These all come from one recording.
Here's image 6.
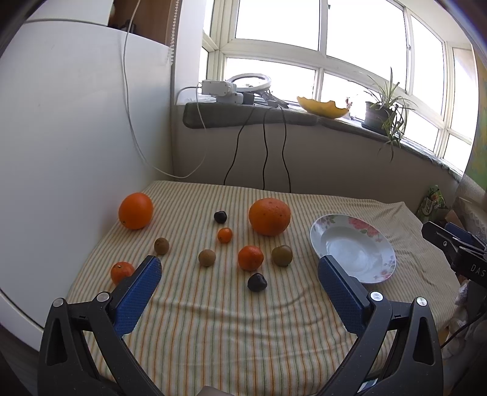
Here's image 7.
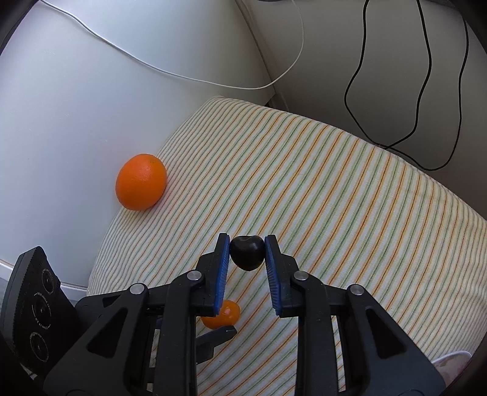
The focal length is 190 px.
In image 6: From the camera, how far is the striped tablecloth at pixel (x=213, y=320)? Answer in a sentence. The striped tablecloth at pixel (x=213, y=320) is at a depth of 19.3 cm.
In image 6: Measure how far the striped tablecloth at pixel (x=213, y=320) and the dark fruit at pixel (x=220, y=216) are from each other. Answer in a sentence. Going straight from the striped tablecloth at pixel (x=213, y=320) to the dark fruit at pixel (x=220, y=216) covers 19.6 cm.
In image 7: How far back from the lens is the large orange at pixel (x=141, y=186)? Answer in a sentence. The photo places the large orange at pixel (x=141, y=186) at a depth of 18.9 cm.
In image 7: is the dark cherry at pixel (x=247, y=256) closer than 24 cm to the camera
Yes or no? Yes.
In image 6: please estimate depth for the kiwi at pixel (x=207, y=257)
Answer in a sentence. Along the camera's viewing axis, the kiwi at pixel (x=207, y=257) is 26.1 cm out.
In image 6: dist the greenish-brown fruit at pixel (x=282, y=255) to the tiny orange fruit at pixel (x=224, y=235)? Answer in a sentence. The real-world distance between the greenish-brown fruit at pixel (x=282, y=255) and the tiny orange fruit at pixel (x=224, y=235) is approximately 10.1 cm.
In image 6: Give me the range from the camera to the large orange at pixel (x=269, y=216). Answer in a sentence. Measured from the camera, the large orange at pixel (x=269, y=216) is 30.5 cm away.
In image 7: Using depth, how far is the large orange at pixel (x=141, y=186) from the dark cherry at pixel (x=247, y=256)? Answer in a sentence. The straight-line distance between the large orange at pixel (x=141, y=186) and the dark cherry at pixel (x=247, y=256) is 15.0 cm.
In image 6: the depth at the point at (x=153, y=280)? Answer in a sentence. The camera sees the point at (x=153, y=280) at a depth of 9.1 cm.
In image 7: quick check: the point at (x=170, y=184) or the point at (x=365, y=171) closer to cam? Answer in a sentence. Comparing how far the point at (x=170, y=184) and the point at (x=365, y=171) are from the camera, the nearer is the point at (x=365, y=171).
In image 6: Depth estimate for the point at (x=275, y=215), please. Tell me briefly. The depth of the point at (x=275, y=215) is 30.6 cm.
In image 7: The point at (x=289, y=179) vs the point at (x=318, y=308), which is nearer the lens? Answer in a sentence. Between the point at (x=289, y=179) and the point at (x=318, y=308), the one that comes first in depth is the point at (x=318, y=308).
